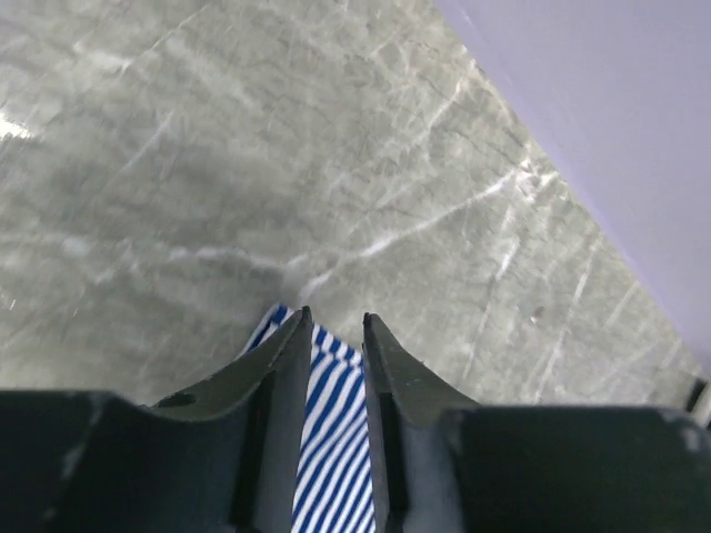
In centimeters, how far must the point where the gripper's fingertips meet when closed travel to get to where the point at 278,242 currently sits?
6.5

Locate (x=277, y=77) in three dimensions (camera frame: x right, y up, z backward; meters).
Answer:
(-0.033, 0.082, -0.184)

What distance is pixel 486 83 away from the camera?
0.249 m

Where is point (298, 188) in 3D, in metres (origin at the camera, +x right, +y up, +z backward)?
(-0.025, 0.037, -0.199)

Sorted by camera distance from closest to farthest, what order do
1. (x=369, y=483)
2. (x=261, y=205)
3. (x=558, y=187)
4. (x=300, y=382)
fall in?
(x=300, y=382)
(x=261, y=205)
(x=369, y=483)
(x=558, y=187)

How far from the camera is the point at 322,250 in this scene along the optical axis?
0.698 ft

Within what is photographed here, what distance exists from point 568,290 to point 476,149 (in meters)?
0.155

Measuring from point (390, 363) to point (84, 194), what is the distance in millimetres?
129

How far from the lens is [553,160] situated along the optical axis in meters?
0.294

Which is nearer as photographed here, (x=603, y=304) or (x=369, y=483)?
(x=369, y=483)

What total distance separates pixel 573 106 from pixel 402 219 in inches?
4.66

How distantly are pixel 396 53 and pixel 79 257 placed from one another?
167mm

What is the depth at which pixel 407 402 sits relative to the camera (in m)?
0.075

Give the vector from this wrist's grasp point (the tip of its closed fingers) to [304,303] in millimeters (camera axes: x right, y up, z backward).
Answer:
(-18, 1, -65)

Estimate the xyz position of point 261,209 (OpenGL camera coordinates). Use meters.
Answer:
(-0.041, 0.026, -0.192)

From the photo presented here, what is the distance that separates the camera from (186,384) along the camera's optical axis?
19.0cm

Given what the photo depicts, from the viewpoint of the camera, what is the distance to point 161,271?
17.5 centimetres

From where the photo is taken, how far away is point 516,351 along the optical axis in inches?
12.50

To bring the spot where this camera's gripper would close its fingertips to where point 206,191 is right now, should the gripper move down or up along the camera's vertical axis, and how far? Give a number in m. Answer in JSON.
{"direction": "up", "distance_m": 0.050}

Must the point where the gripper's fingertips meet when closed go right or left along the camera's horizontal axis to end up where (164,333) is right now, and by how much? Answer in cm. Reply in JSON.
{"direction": "left", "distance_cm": 7.3}

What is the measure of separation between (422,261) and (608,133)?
0.131 metres

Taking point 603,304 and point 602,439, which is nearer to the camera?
point 602,439

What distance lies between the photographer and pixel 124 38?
152 mm

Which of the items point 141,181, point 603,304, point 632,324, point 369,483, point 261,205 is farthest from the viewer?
point 632,324

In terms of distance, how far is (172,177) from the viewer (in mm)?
170

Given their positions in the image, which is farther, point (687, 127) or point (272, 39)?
point (687, 127)

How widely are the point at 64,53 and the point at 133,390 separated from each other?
0.127 meters
